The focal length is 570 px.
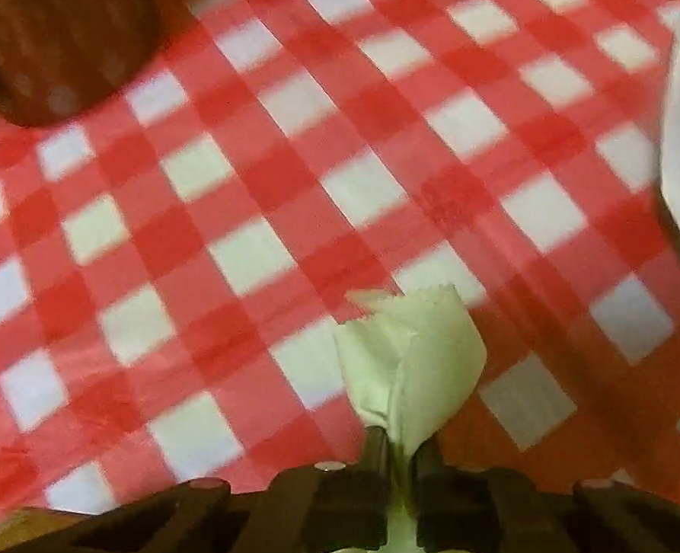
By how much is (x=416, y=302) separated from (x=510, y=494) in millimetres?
75

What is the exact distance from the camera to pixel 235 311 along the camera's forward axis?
221 mm

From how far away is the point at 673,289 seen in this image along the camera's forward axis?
20.2cm

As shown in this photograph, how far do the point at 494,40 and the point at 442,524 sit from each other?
0.245 meters

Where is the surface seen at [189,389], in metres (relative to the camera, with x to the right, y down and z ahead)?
(-0.058, 0.042, 0.209)

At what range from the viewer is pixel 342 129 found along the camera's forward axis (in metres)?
0.252

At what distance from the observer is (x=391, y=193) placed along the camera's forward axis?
0.236 metres

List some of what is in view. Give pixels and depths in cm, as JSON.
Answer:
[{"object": "red checked tablecloth", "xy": [267, 165], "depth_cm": 24.9}, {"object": "small pale green cloth", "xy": [414, 356], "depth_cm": 14.4}]

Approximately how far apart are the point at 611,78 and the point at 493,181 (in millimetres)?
95

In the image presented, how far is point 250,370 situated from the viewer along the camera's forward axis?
21.0cm

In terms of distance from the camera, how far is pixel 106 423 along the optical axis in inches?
8.08

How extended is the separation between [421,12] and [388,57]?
0.127 ft

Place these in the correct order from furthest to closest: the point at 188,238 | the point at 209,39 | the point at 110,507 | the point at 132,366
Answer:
the point at 209,39 → the point at 188,238 → the point at 132,366 → the point at 110,507

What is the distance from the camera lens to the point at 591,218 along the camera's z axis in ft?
0.717

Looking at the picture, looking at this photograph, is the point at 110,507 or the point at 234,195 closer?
the point at 110,507

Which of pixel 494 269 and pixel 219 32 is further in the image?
pixel 219 32

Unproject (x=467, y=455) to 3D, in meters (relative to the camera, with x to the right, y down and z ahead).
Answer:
(0.044, 0.063, 0.189)

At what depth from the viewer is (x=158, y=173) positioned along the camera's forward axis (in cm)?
25.4
